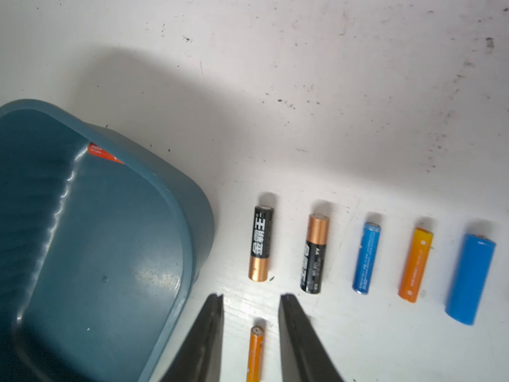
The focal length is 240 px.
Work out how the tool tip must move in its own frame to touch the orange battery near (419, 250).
4.2 inches right, then 0.9 inches down, then 2.1 inches forward.
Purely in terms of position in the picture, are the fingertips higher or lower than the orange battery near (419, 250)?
Lower.
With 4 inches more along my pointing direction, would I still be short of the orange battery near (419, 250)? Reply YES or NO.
NO.
